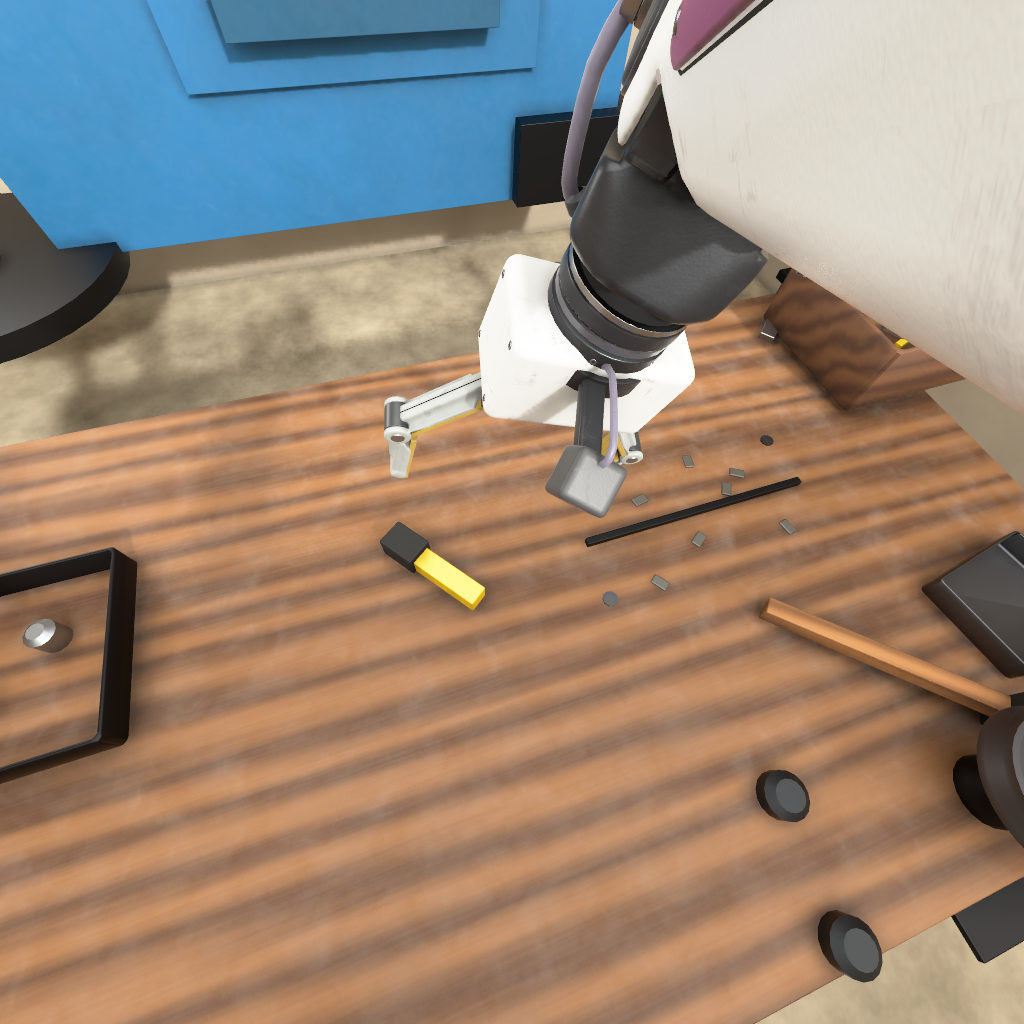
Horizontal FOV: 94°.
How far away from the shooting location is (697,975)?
1.385ft

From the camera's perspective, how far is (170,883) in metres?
0.438

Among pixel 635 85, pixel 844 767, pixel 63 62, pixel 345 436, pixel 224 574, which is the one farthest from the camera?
pixel 63 62

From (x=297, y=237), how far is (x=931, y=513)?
222.9 cm

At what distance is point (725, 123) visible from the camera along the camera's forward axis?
67mm

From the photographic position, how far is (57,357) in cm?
170.9

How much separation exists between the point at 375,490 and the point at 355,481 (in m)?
0.033

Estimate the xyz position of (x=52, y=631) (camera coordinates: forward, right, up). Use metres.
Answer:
(0.519, -0.505, -0.131)

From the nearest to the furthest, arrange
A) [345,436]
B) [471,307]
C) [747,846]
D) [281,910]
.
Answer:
[281,910] → [747,846] → [345,436] → [471,307]

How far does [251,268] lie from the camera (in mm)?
1961

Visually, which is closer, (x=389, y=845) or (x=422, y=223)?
(x=389, y=845)

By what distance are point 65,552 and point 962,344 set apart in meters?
0.817

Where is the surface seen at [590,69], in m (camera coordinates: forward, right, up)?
(0.147, 0.025, 0.138)

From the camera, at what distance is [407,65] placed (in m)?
1.157

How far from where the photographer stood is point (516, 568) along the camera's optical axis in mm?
608

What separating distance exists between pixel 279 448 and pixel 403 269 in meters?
1.672

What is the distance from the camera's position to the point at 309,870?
1.466ft

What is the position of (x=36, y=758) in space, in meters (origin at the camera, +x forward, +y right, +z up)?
(0.448, -0.452, -0.234)

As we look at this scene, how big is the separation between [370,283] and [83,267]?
3.216ft

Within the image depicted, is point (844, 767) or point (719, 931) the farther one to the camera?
point (844, 767)

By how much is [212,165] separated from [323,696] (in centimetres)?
141.3

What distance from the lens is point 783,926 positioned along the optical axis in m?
0.442

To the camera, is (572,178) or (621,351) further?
(621,351)
